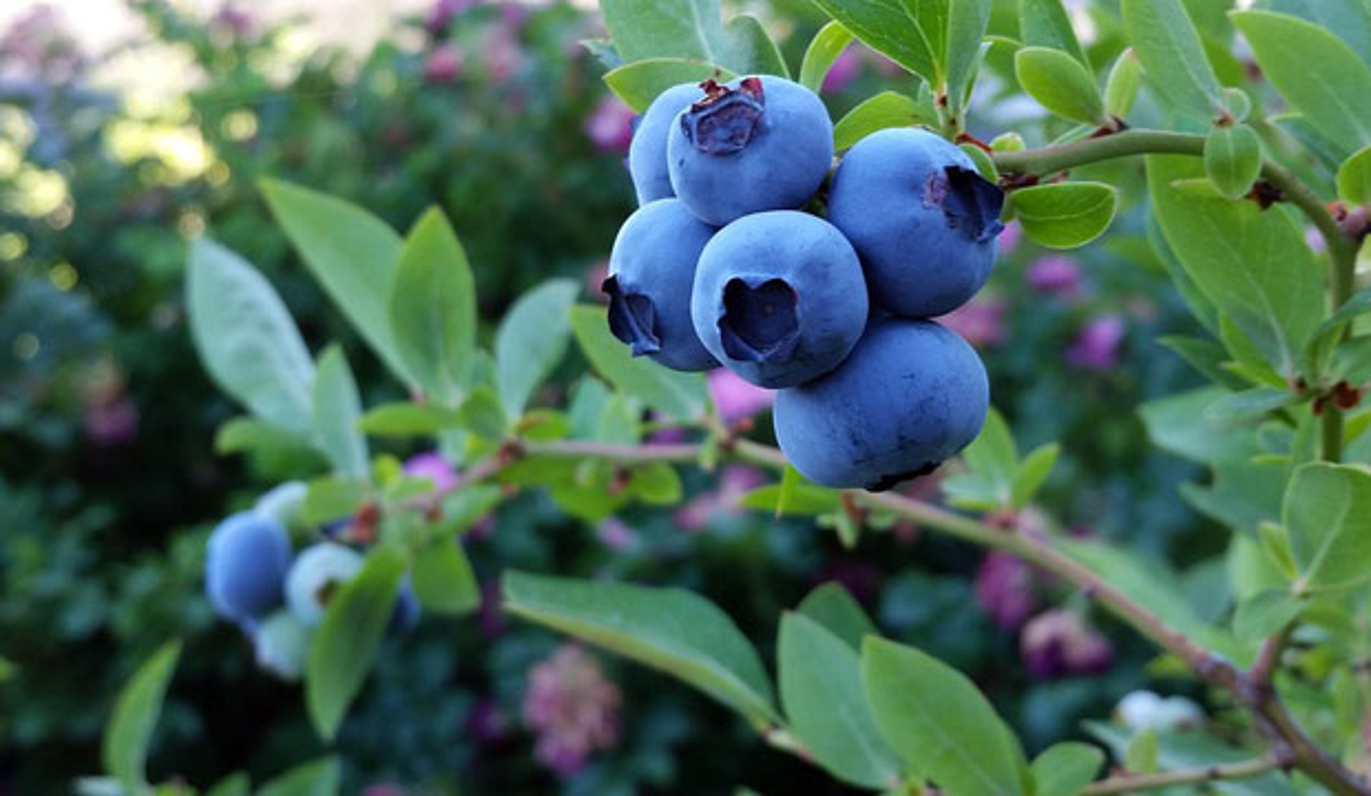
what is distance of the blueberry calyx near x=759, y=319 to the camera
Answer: Looks like 15 centimetres.
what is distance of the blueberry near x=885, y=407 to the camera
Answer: Looks like 15 centimetres.
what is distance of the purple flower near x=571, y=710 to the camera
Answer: Looks like 53 centimetres.
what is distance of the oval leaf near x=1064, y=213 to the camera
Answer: Looks like 16 centimetres.
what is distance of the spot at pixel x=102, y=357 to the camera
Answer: Looks like 65 centimetres.
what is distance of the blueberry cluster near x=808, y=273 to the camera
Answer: Looks like 15 centimetres.
